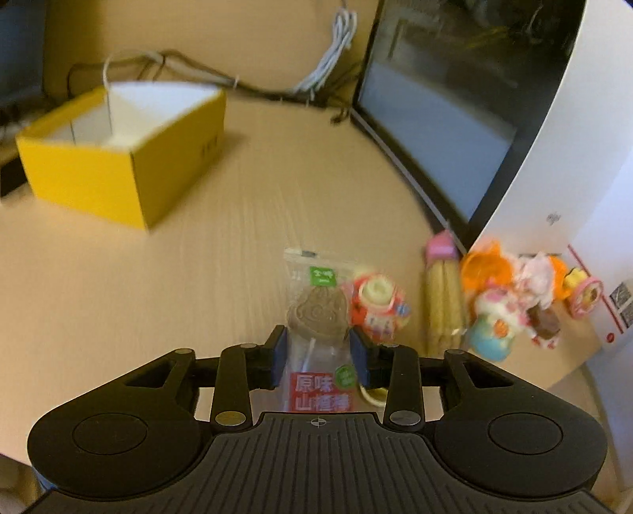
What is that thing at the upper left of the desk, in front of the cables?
An open yellow box

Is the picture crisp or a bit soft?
A bit soft and blurry

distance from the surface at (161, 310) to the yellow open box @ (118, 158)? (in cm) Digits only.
11.2

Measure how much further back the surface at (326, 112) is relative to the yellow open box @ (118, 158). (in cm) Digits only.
32.4

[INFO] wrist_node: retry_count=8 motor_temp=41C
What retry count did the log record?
8

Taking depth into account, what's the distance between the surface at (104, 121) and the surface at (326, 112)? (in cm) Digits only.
37.1

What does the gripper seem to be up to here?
Reaching for a small packaged item

